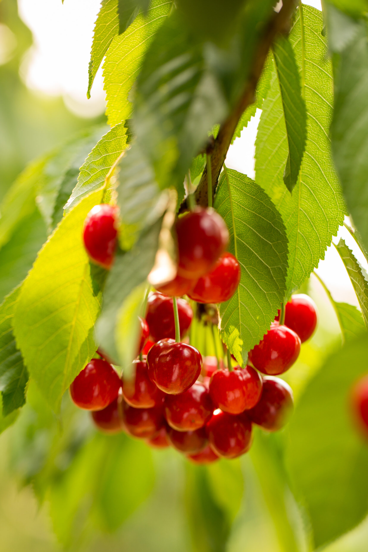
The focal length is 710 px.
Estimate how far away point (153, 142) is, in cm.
21.6
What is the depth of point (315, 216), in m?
0.329
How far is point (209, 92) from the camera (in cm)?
21.8
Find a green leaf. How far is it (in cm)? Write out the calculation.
Location: (317, 166)
Edges: (288, 296), (304, 5)
Size in pixels = sqrt((304 - 288)**2 + (296 - 5)**2) = 291 px
True size ~ 13.5 cm
Distance from the camera = focal length * true size / size in pixels = 710 * 13.5 / 291 = 32.9 cm
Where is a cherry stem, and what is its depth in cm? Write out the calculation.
Location: (209, 180)
Edges: (208, 153), (210, 206)
Size in pixels = sqrt((210 - 208)**2 + (206 - 153)**2) = 53 px
True size ~ 2.0 cm
Distance from the camera = focal length * true size / size in pixels = 710 * 2.0 / 53 = 26.8 cm
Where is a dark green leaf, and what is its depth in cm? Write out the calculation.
Location: (252, 260)
Edges: (246, 361), (249, 179)
Size in pixels = sqrt((249 - 246)**2 + (361 - 179)**2) = 182 px
True size ~ 8.0 cm
Distance from the camera = focal length * true size / size in pixels = 710 * 8.0 / 182 = 31.2 cm
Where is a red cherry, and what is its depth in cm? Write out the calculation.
Location: (199, 242)
Edges: (190, 278), (208, 208)
Size in pixels = sqrt((208 - 190)**2 + (278 - 208)**2) = 72 px
True size ~ 2.3 cm
Distance from the camera = focal length * true size / size in pixels = 710 * 2.3 / 72 = 22.7 cm
